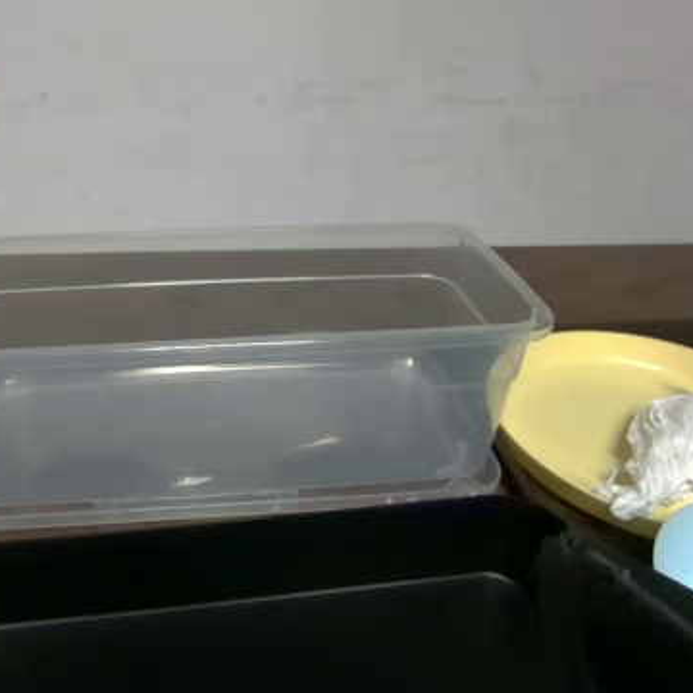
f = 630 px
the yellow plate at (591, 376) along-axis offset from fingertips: 296 mm
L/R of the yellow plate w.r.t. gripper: right
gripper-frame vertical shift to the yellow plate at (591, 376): down 129 mm
